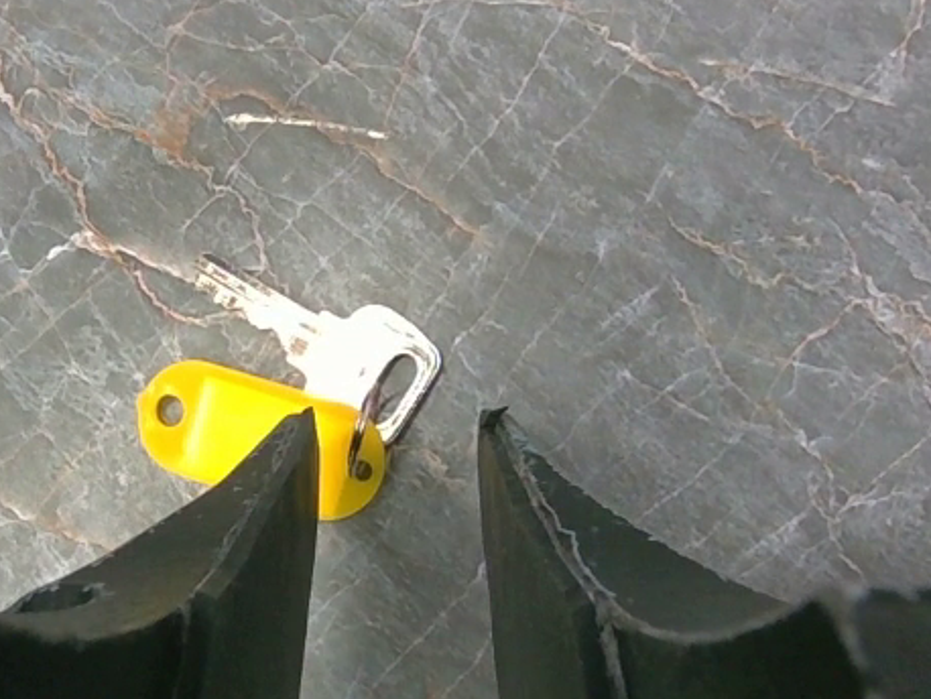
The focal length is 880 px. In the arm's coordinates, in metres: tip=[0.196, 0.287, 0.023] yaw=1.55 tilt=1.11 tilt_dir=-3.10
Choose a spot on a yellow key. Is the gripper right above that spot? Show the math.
Yellow key: at (222, 421)
Spot straight below the gripper: (406, 438)
Gap right in the image ≈ -0.034 m
Gap up in the image ≈ 0.003 m
Image right, in the arm's axes = (cos(yaw), sin(yaw)) = (cos(1.55), sin(1.55)) = (0.021, 1.000)
Image up, in the arm's axes = (-sin(yaw), cos(yaw)) = (-1.000, 0.021)
Move = gap right × image right + gap up × image up = -0.034 × (0.021, 1.000) + 0.003 × (-1.000, 0.021) = (-0.004, -0.034) m
Target = tip + move = (0.196, 0.287) + (-0.004, -0.034) = (0.192, 0.253) m
Distance to move = √((-0.004)² + (-0.034)²) = 0.034 m
Lined up (within 0.02 m)? 0.034 ≥ 0.02, so no
